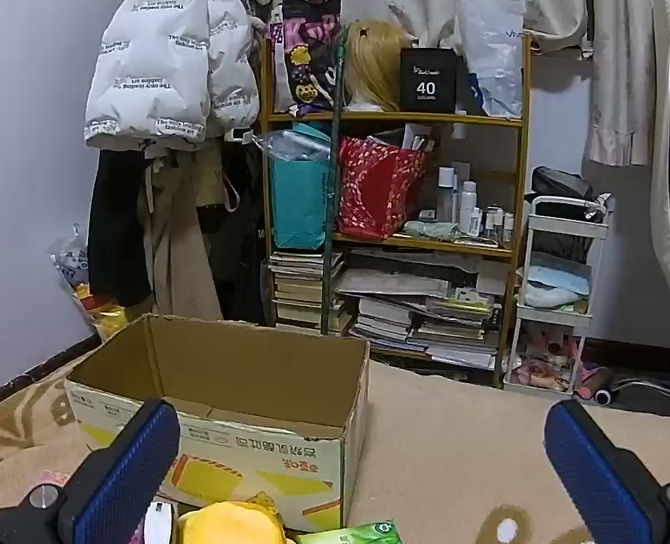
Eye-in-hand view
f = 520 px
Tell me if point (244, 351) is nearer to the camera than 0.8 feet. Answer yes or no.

No

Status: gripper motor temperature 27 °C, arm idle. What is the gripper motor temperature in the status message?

27 °C

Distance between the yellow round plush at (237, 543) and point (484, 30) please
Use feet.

As the crow flies, the yellow round plush at (237, 543) to point (484, 30) is 4.9 feet.

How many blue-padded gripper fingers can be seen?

There are two blue-padded gripper fingers.

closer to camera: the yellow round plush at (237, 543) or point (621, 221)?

Looking at the yellow round plush at (237, 543) and point (621, 221), what sits nearer the lens is the yellow round plush at (237, 543).

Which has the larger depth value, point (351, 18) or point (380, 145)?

Between point (380, 145) and point (351, 18), the one that lies farther from the camera is point (351, 18).

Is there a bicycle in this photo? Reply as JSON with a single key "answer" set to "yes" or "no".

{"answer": "no"}

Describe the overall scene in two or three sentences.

A cardboard box sits on a tan patterned blanket, with a yellow item and a green packet near the bottom edge of the view. Behind it is a shelf holding books, bags, bottles and a blonde wig, with a small white cart to its right. Clothes, including a white puffy jacket, hang on the left.

